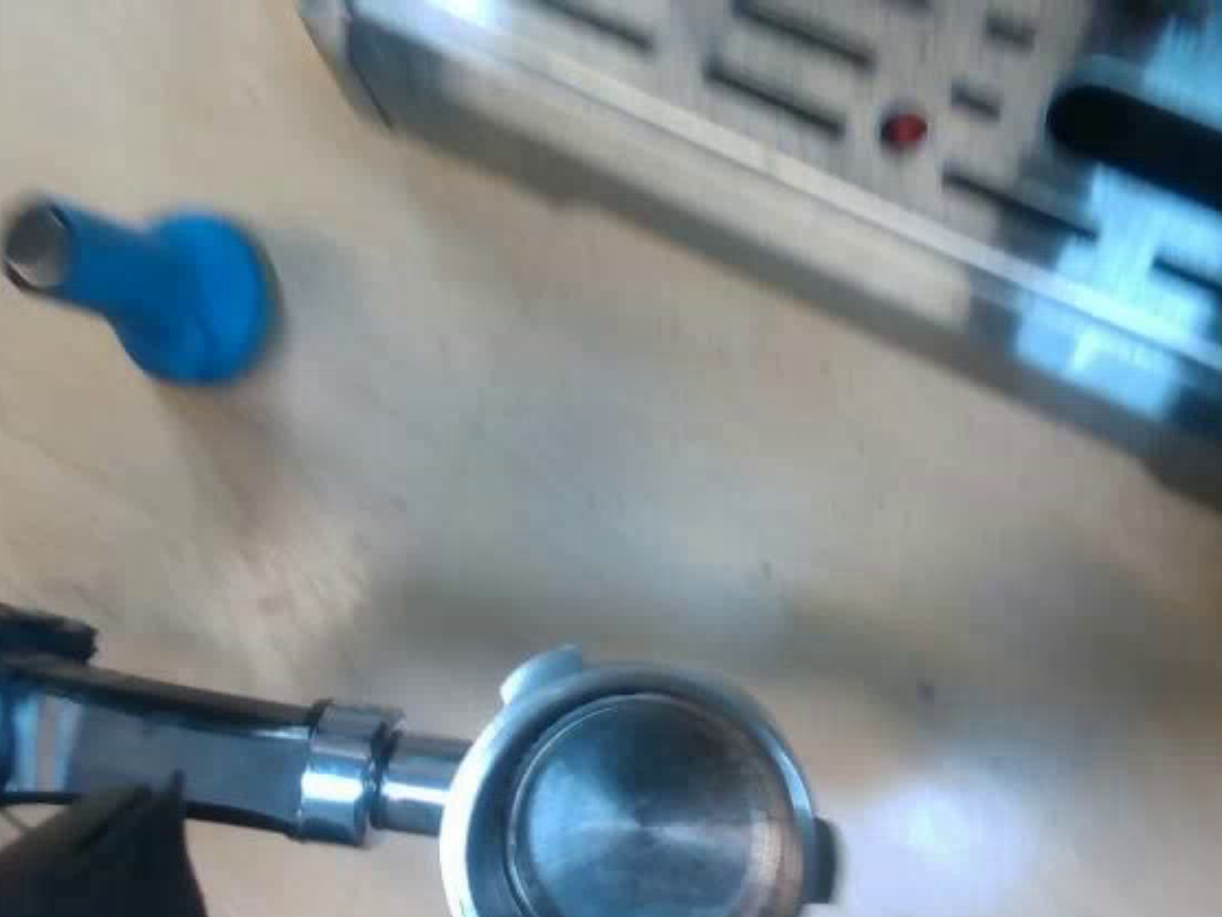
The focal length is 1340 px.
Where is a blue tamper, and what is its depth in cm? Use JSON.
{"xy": [172, 286], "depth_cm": 36.9}
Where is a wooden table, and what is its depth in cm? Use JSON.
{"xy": [645, 462], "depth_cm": 36.1}
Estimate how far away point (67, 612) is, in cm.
40.6
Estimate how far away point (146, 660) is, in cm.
40.1
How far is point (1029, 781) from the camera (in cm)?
33.4
